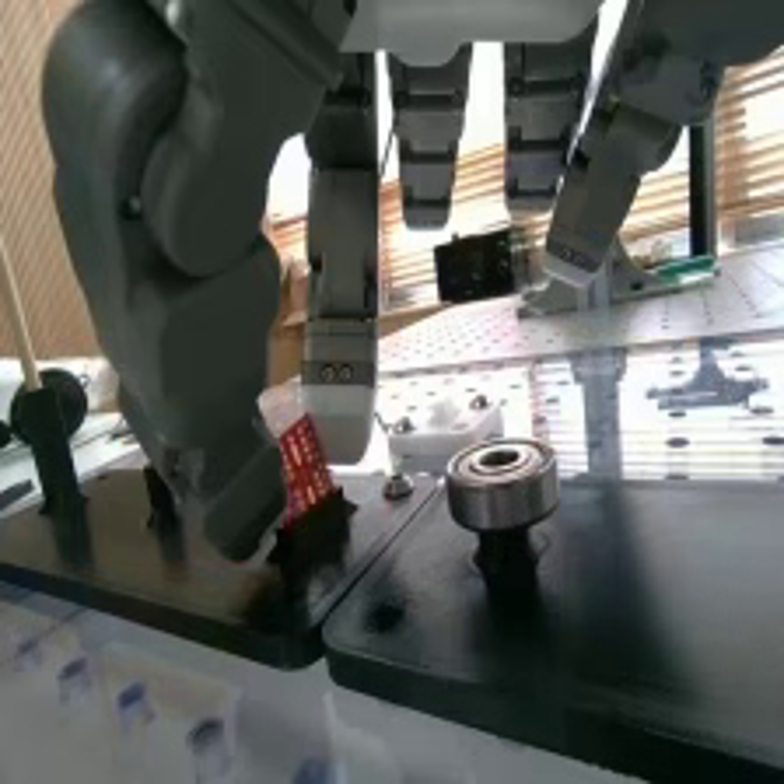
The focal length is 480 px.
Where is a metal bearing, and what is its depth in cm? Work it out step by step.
Position in the image: (505, 484)
Edge pixels: (449, 484), (558, 484)
Size in pixels = 558 − 449 = 109 px
Real size ≈ 2.2 cm
Depth = focal length × real size ÷ size in pixels = 480 × 2.2 ÷ 109 = 9.7 cm
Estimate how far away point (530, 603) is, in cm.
9.0
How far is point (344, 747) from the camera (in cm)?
8.0
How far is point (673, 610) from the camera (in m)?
0.081
